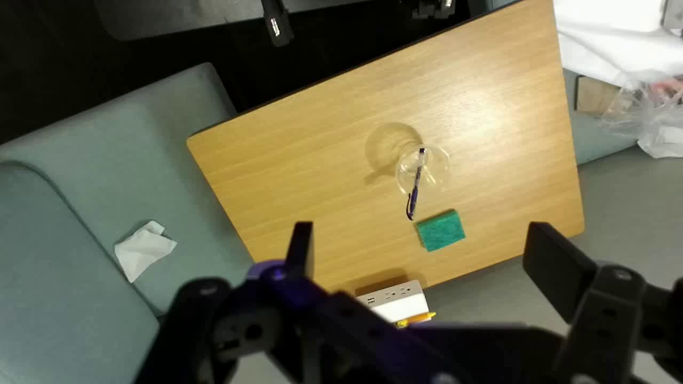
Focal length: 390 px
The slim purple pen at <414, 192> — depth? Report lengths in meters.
0.727 meters

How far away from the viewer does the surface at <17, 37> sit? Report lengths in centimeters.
118.8 centimeters

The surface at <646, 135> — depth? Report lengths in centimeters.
101.8 centimeters

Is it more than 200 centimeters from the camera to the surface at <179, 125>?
no

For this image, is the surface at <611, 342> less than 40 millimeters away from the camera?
no

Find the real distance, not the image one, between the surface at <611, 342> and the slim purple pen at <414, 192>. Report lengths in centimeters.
65.0 centimeters

